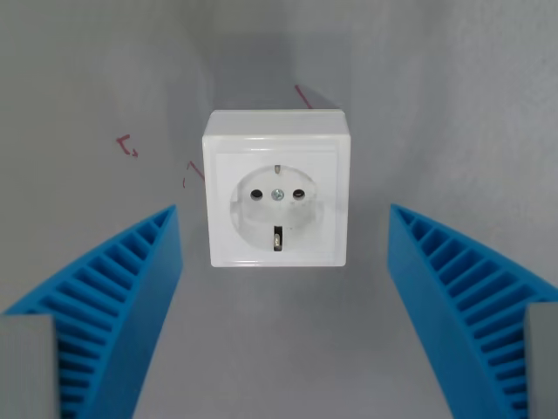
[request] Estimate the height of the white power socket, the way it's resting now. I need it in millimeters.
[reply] 51
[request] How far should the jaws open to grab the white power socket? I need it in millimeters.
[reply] 59
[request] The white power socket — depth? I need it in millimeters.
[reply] 231
